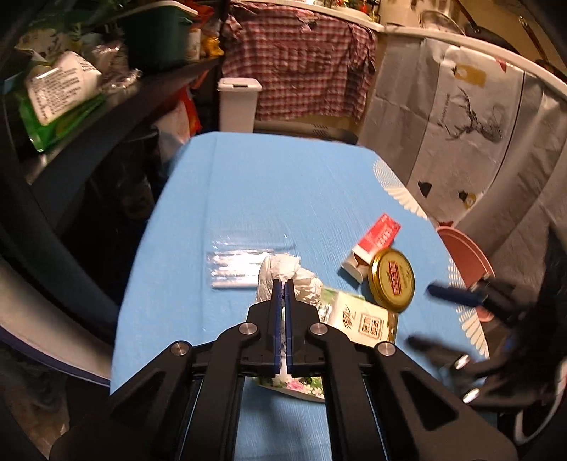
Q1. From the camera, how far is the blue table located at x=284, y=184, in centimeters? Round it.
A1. 35 centimeters

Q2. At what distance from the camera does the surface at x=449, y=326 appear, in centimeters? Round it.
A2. 21 centimeters

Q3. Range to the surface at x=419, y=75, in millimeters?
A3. 562 millimeters

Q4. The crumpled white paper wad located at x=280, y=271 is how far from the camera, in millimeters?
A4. 132 millimeters

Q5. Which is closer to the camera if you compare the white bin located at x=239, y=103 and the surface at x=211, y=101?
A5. The white bin located at x=239, y=103

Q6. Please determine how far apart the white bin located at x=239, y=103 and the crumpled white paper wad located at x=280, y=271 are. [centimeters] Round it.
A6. 93 centimeters

